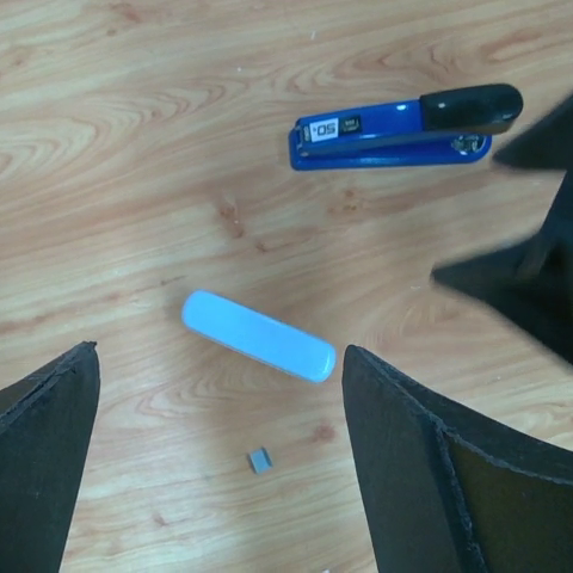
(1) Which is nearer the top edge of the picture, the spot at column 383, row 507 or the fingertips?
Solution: the fingertips
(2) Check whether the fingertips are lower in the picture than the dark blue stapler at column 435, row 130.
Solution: yes
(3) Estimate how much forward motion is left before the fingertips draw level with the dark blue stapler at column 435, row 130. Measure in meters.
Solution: 0.216 m
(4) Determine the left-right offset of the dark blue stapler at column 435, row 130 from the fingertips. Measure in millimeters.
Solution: right: 140 mm
